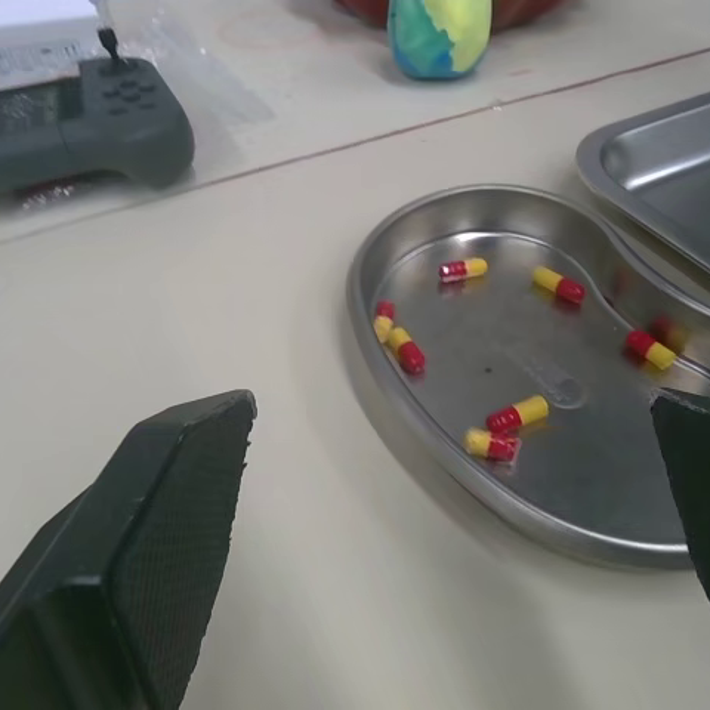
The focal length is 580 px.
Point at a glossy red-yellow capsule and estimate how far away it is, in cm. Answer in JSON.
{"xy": [411, 361], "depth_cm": 20.8}
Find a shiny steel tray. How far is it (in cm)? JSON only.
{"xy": [586, 488], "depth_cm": 17.4}
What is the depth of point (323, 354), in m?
0.213
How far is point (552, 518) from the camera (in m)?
0.150
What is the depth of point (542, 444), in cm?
18.8
